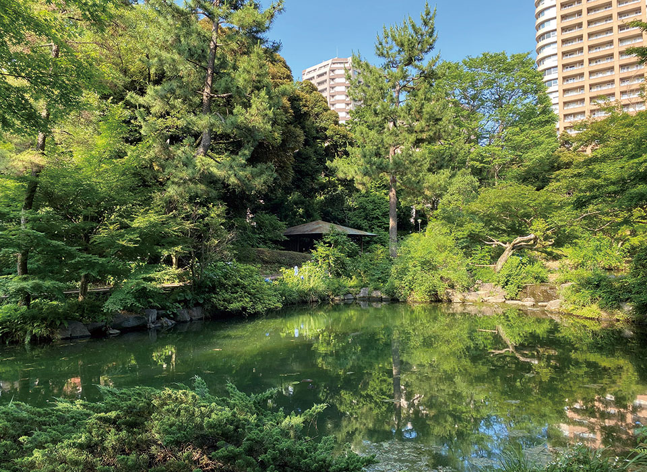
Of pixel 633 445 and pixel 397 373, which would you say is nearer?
pixel 633 445

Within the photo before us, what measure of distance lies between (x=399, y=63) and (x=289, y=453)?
1580 centimetres

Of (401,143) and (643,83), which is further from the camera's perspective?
(401,143)

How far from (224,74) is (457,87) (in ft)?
45.4

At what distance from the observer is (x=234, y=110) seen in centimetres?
1109

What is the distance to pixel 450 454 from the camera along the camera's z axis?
8.73ft

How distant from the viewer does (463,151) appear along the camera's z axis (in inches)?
639

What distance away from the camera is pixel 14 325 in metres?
6.69

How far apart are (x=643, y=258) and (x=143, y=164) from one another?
11.5 metres

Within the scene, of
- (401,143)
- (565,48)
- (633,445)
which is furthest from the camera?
(565,48)

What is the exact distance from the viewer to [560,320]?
28.0 ft

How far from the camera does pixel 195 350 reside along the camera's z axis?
6164 millimetres

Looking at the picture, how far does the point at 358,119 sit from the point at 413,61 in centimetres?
369

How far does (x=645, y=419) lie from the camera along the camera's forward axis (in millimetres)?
3164

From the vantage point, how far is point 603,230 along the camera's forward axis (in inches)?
424

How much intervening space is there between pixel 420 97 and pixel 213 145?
791 cm

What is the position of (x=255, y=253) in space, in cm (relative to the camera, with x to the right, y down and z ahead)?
(-252, 66, 1395)

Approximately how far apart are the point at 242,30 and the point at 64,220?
7685 mm

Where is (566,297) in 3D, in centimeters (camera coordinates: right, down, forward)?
(617, 155, 962)

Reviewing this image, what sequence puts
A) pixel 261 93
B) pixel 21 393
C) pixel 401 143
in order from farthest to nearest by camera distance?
pixel 401 143, pixel 261 93, pixel 21 393

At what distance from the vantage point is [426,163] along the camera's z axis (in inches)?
566

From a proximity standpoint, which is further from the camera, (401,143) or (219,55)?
(401,143)

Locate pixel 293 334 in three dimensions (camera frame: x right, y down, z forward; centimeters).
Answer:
(-60, 195, 754)
